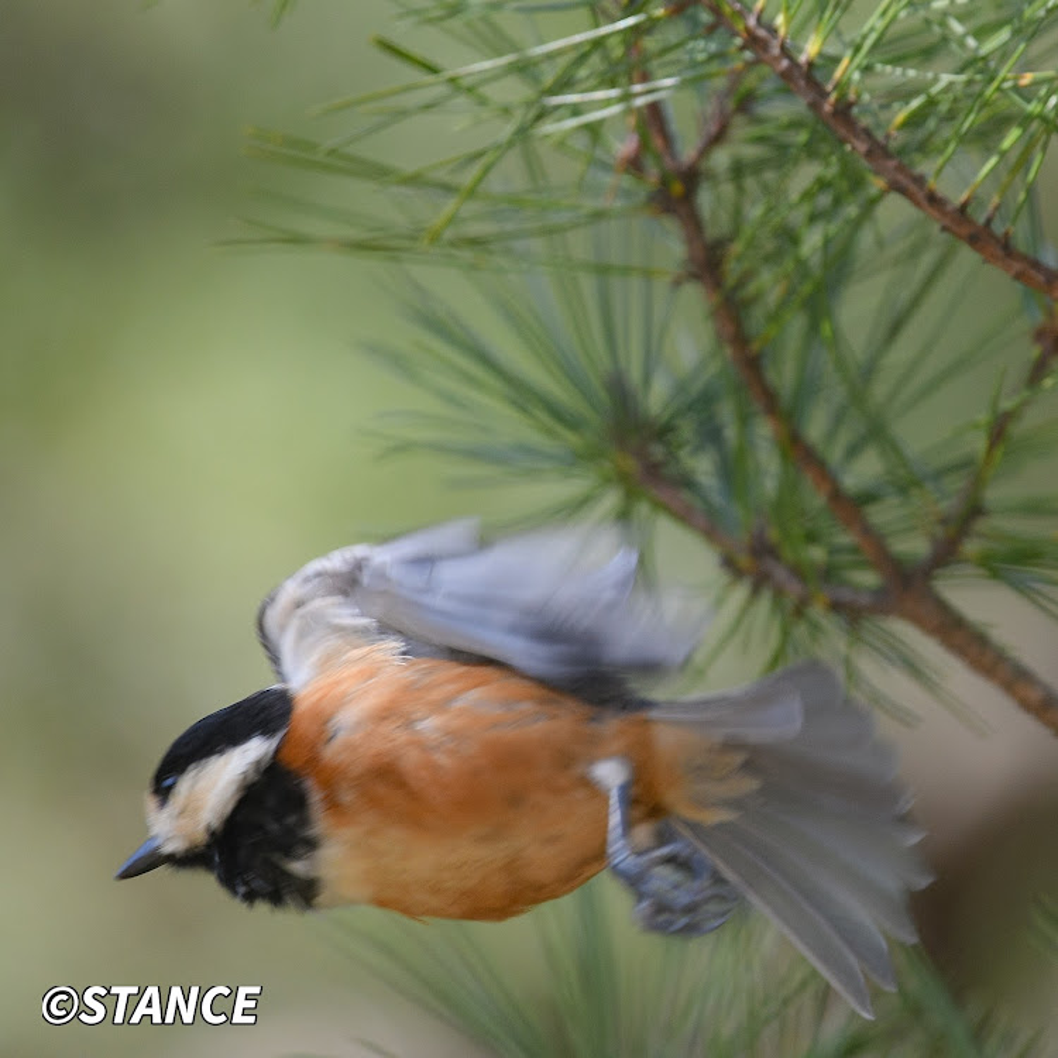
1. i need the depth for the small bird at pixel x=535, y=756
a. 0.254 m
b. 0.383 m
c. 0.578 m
b
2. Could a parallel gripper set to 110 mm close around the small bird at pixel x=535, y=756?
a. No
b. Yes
b
